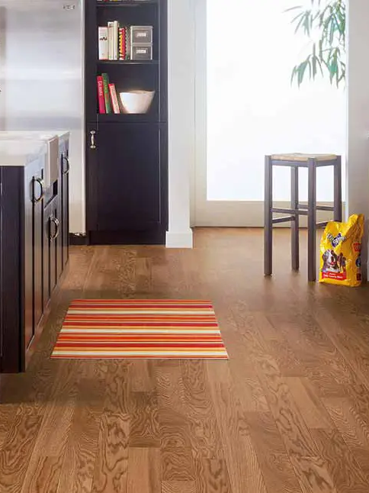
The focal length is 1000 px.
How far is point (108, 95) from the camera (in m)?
7.176
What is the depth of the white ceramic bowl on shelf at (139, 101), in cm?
718.4
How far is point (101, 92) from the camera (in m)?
7.160
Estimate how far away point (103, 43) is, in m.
7.148
